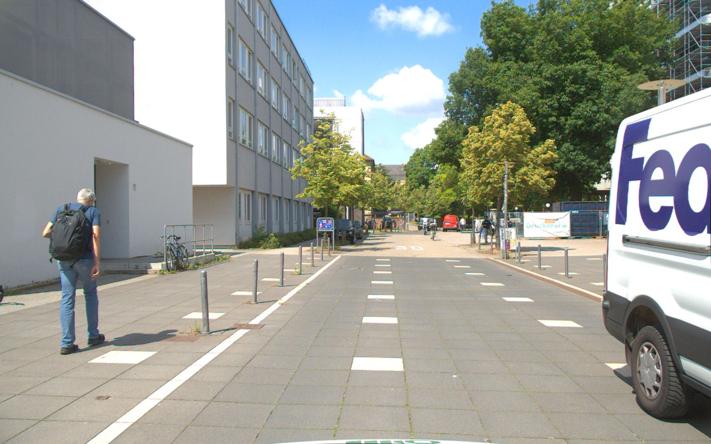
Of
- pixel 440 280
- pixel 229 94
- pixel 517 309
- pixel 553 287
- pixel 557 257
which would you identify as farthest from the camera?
pixel 229 94

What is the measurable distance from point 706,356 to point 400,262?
19.1m

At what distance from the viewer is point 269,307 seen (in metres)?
10.7

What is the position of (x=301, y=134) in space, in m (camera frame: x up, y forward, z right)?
(7.68, 57.05, -5.74)

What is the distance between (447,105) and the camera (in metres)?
56.4

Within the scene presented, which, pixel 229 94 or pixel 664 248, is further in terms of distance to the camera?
pixel 229 94

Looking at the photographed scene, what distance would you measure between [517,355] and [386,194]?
6295 cm

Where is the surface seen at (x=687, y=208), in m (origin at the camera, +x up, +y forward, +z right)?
(0.07, 4.43, 2.42)

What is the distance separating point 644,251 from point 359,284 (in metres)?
10.3

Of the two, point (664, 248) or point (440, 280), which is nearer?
point (664, 248)

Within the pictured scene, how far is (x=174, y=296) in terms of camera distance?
39.6ft

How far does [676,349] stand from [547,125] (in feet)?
149

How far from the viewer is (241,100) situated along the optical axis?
1283 inches

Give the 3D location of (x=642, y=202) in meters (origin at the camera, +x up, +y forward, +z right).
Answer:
(0.13, 5.21, 2.45)

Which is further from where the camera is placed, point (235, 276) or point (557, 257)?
point (557, 257)

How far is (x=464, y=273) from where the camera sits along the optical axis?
18498 millimetres

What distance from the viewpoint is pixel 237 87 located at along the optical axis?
31.4 metres

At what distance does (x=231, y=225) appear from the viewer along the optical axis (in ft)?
102

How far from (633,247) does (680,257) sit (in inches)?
34.4

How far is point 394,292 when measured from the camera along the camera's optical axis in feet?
43.9

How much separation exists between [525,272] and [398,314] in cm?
992

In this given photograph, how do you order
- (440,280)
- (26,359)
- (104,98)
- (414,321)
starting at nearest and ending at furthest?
1. (26,359)
2. (414,321)
3. (440,280)
4. (104,98)

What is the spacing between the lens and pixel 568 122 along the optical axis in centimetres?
4617
